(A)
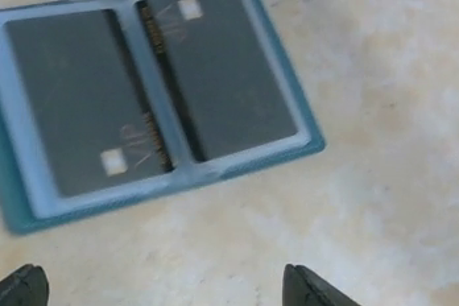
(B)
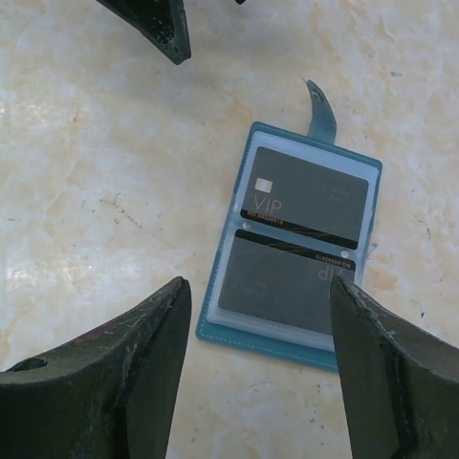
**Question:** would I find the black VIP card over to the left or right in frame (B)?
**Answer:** Right.

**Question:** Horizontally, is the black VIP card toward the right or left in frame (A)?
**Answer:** Left.

